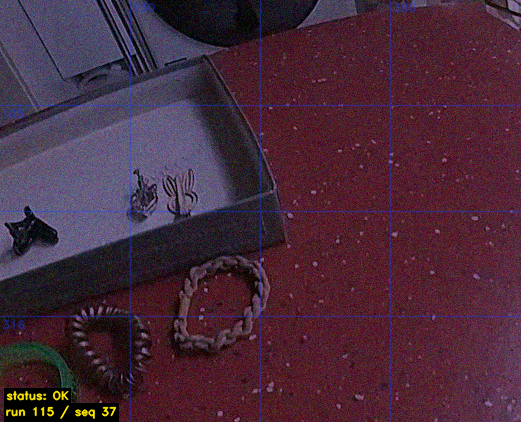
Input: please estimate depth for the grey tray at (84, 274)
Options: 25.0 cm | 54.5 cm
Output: 25.0 cm
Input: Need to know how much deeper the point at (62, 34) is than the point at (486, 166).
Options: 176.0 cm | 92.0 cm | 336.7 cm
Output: 92.0 cm
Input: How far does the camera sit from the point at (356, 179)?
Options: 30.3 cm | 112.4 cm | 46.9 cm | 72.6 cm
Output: 30.3 cm
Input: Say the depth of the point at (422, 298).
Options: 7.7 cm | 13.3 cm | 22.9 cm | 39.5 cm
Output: 22.9 cm
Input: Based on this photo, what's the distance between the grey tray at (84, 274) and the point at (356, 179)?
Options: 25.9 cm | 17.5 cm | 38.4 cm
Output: 17.5 cm
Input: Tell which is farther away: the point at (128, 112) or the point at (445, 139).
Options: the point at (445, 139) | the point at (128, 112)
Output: the point at (128, 112)
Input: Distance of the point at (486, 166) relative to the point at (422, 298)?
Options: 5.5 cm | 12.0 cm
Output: 12.0 cm
